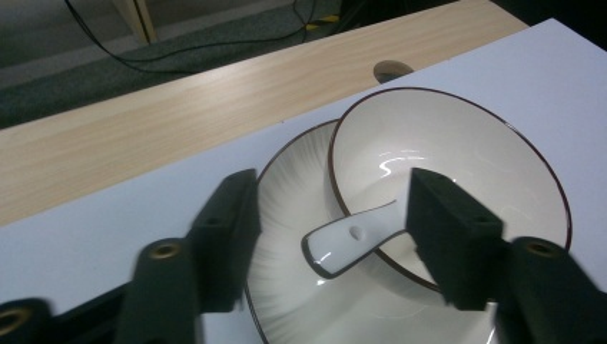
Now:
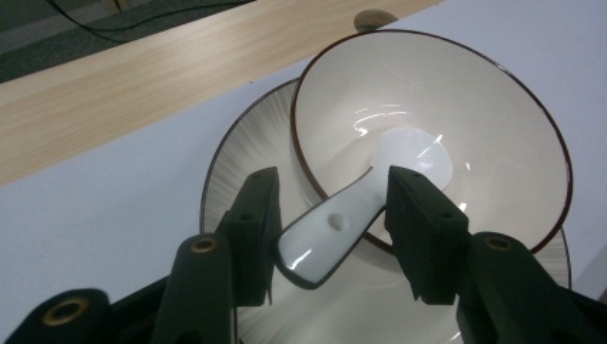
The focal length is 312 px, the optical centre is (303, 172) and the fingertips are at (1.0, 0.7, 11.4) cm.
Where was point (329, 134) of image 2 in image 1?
[359, 170]
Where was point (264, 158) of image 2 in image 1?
[295, 192]
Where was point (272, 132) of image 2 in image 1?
[303, 168]
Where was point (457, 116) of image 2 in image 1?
[470, 165]
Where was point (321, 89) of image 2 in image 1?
[357, 130]
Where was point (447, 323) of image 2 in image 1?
out of view
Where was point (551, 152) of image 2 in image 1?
[553, 201]
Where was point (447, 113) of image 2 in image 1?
[462, 162]
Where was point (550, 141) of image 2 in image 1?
[552, 191]
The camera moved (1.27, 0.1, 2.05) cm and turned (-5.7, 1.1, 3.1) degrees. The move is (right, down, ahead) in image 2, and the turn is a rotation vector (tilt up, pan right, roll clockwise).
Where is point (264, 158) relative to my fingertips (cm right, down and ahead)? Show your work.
Same point in image 1: (295, 192)
Lens distortion: small
With the camera's turn undone = (295, 192) rotated by (5.7, -1.1, -3.1) degrees = (289, 162)
Disparity in x = 289 - 264 = 25 px
Pixels from centre = 289 - 303 = -14 px
Depth = (focal length × move right - pixels from centre × move ahead) / disparity = (312 × 1.27 - (-14) × 2.05) / 25 = (396.24 - (-28.7)) / 25 = 424.94 / 25 = 17.0 cm
Right of the camera = (x - centre x) × depth / focal length = (264 - 303) × 17.0 / 312 = -2.1 cm
Down from the camera = (y - centre y) × depth / focal length = (158 - 172) × 17.0 / 312 = -0.8 cm
From the fingertips = (right, down, depth) - fingertips = (-2.1, -0.8, 17.0) - (1.0, 0.7, 11.4) = (-3.1, -1.5, 5.6) cm
Between the fingers? no
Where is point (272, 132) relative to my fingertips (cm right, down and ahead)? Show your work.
Same point in image 1: (303, 168)
Lens distortion: small
With the camera's turn undone = (303, 168) rotated by (5.7, -1.1, -3.1) degrees = (296, 137)
Disparity in x = 296 - 272 = 24 px
Pixels from centre = 296 - 303 = -7 px
Depth = (focal length × move right - pixels from centre × move ahead) / disparity = (312 × 1.27 - (-7) × 2.05) / 24 = (396.24 - (-14.35)) / 24 = 410.59 / 24 = 17.1 cm
Right of the camera = (x - centre x) × depth / focal length = (272 - 303) × 17.1 / 312 = -1.7 cm
Down from the camera = (y - centre y) × depth / focal length = (132 - 172) × 17.1 / 312 = -2.2 cm
From the fingertips = (right, down, depth) - fingertips = (-1.7, -2.2, 17.1) - (1.0, 0.7, 11.4) = (-2.7, -2.9, 5.7) cm
Between the fingers? no
